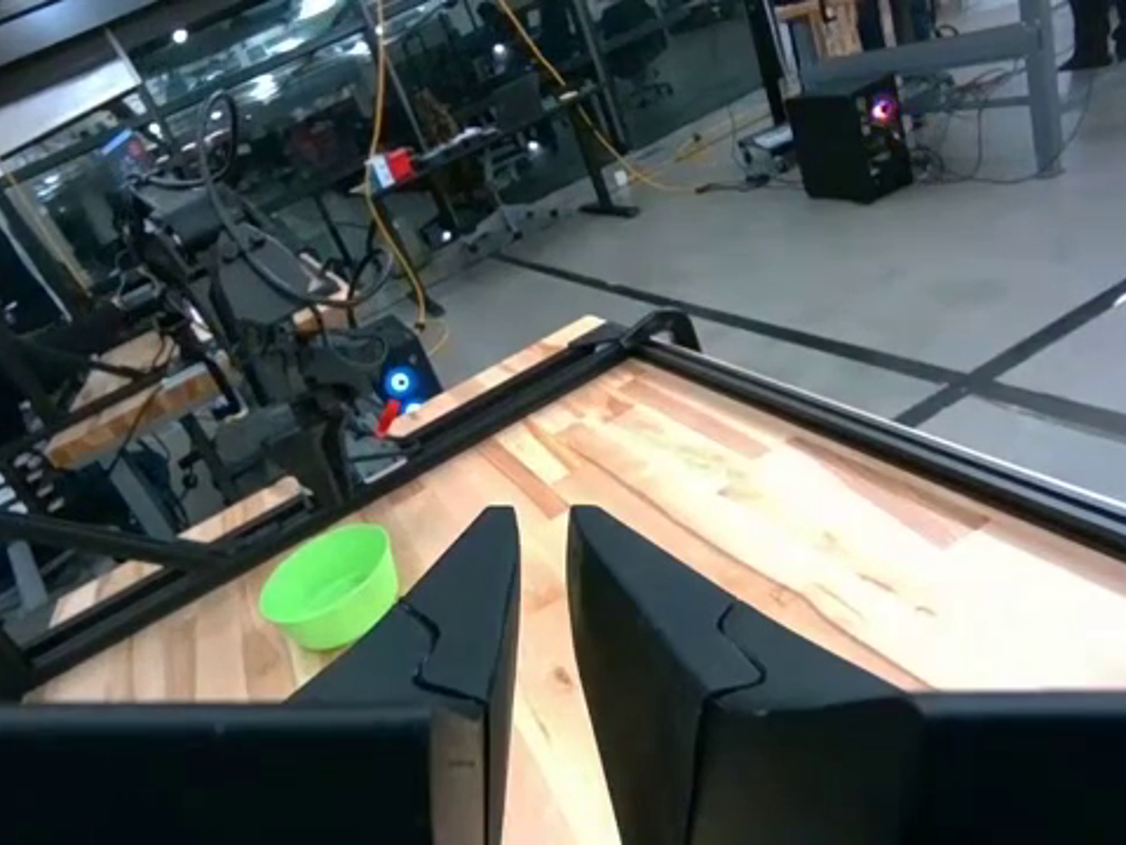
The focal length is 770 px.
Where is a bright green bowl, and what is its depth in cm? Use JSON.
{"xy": [348, 550], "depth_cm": 67.3}
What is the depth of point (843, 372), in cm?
230.2
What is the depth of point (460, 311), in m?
4.260
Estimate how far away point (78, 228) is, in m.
3.670
